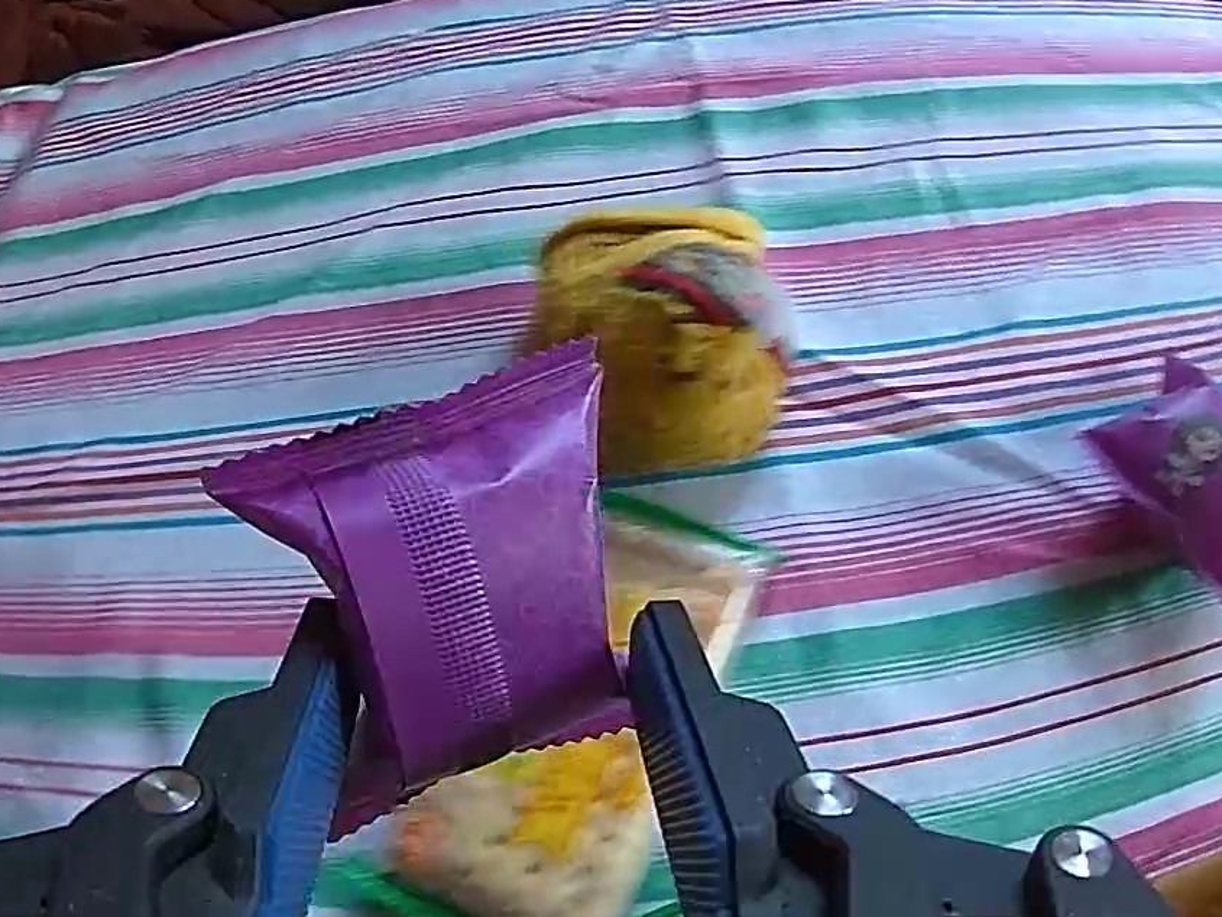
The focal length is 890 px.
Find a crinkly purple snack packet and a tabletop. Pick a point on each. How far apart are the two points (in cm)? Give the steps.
Crinkly purple snack packet: pixel (456, 550), depth ~ 10.9 cm
Tabletop: pixel (1017, 188), depth ~ 24.5 cm
Difference in the image plane ~ 19.3 cm
Depth difference = 24.5 - 10.9 = 13.6 cm
Total distance = sqrt(difference in the image plane**2 + depth difference**2) = sqrt(19.3**2 + 13.6**2) = 23.6 cm
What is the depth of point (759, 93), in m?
0.289
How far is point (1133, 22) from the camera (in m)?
0.279
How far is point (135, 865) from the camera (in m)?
0.065
